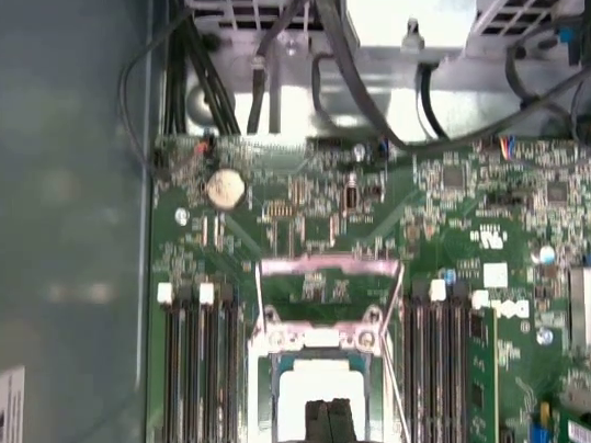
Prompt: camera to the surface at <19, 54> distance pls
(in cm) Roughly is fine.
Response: 13 centimetres.

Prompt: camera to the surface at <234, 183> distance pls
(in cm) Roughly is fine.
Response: 23 centimetres.

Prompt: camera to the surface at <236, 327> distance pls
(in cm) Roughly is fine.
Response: 23 centimetres.

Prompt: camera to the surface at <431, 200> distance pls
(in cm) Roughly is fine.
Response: 24 centimetres.

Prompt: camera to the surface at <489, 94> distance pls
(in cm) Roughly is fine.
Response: 26 centimetres.

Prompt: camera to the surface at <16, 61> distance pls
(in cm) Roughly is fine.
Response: 12 centimetres.

